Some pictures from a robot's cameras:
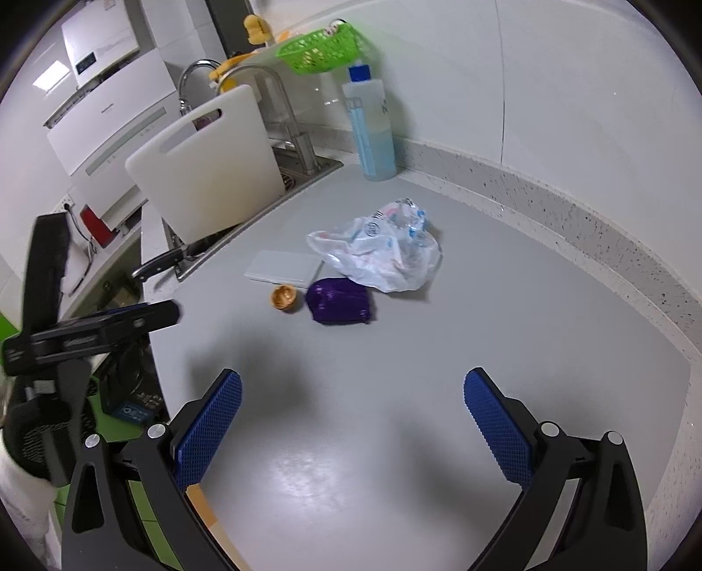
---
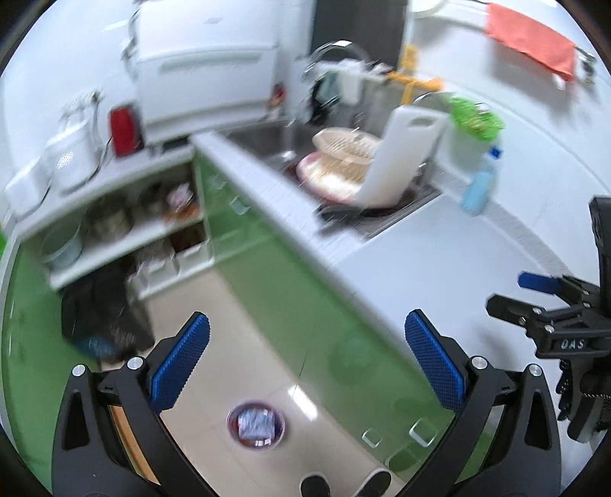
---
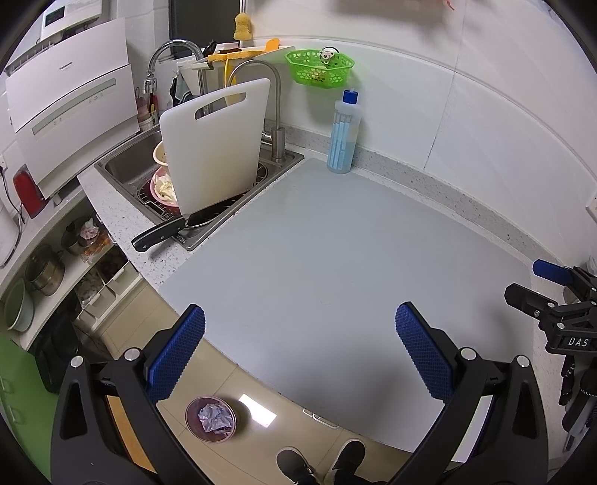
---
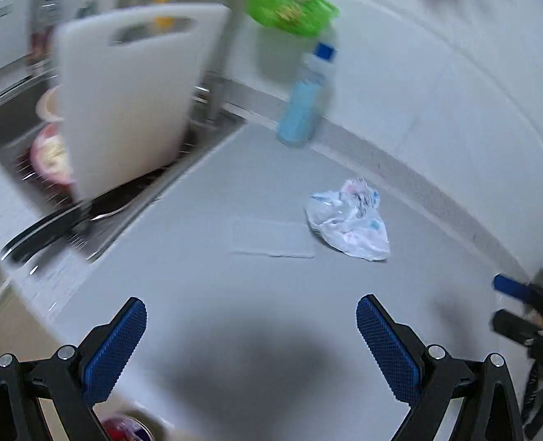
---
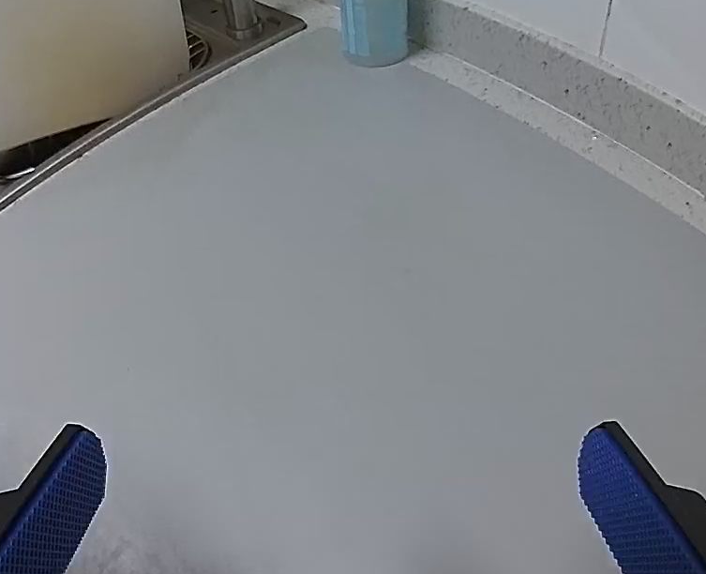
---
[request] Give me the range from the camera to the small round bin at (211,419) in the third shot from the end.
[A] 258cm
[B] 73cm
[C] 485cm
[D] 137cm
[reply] B
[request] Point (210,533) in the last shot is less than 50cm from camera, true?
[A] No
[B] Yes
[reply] B
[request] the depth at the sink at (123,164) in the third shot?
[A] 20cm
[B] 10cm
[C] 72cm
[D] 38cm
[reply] C
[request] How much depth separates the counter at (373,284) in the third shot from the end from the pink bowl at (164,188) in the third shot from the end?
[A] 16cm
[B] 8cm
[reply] A
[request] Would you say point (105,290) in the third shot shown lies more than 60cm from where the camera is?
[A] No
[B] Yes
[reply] B
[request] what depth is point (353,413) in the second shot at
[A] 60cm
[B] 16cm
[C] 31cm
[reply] A
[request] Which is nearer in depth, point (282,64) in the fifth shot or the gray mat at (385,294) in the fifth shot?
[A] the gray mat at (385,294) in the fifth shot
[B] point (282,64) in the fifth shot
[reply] A
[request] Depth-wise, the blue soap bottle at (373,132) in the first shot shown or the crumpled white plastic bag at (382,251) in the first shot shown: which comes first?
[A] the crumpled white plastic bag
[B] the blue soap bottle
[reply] A
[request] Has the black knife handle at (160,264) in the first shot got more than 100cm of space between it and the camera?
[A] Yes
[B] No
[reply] B
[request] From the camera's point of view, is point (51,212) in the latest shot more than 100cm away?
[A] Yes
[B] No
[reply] B
